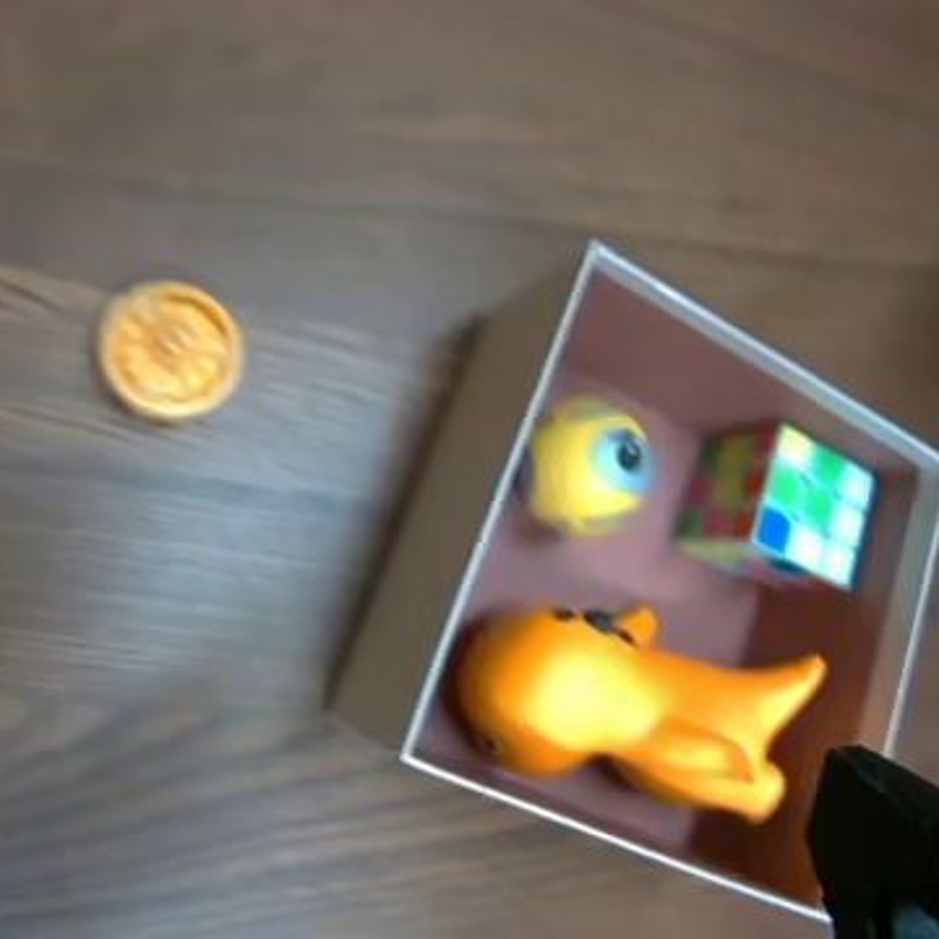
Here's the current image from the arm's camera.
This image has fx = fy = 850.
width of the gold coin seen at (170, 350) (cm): 5.3
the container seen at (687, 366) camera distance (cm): 35.6
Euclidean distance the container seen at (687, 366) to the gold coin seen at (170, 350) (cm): 21.0
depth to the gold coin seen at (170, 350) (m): 0.317
